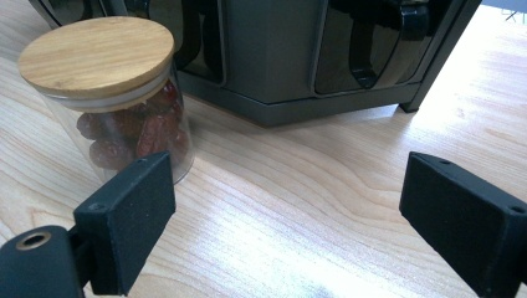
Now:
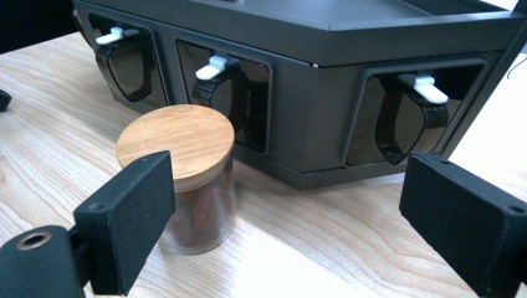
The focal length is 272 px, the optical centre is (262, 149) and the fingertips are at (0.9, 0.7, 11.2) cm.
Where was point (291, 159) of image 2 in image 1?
[252, 89]
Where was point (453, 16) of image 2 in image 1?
out of view
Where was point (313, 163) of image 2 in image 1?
[278, 92]
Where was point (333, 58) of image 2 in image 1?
out of view
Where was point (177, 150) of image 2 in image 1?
[97, 60]
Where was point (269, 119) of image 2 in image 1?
[224, 42]
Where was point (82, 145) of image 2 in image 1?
[18, 89]
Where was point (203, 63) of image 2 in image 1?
out of view
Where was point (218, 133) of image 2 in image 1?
[153, 43]
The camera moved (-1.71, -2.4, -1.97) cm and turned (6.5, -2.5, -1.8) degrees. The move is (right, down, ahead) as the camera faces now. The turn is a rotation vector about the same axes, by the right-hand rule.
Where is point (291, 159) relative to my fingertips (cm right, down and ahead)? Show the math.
Match in image 1: (252, 89)
Lens distortion: small
With the camera's turn undone = (252, 89) rotated by (-6.5, 2.5, 1.8) degrees = (265, 121)
Shift in y = 121 − 159 = -38 px
Pixels from centre = 121 − 149 = -28 px
Depth = (focal length × move down − pixels from centre × move ahead) / shift = (272 × (-2.4) − (-28) × (-1.97)) / (-38) = (-652.8 − 55.16) / (-38) = -707.96 / (-38) = 18.6 cm
Right of the camera = (x − centre x) × depth / focal length = (291 − 262) × 18.6 / 272 = 2.0 cm
Down from the camera = (y − centre y) × depth / focal length = (159 − 149) × 18.6 / 272 = 0.7 cm
From the fingertips = (right, down, depth) − fingertips = (2.0, 0.7, 18.6) − (0.9, 0.7, 11.2) = (1.1, 0.0, 7.4) cm
Would the fingertips close on that exact spot? no
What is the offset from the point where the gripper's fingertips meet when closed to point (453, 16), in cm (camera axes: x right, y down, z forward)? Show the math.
Match in image 1: out of view, so can't triangulate
Depth ≈ 13.6 cm
Right of the camera ≈ 9.6 cm
Down from the camera ≈ -6.8 cm
From the fingertips = (right, down, depth) − fingertips = (9.6, -6.8, 13.6) − (0.9, 0.7, 11.2) = (8.7, -7.5, 2.4) cm
Would the fingertips close on that exact spot? no
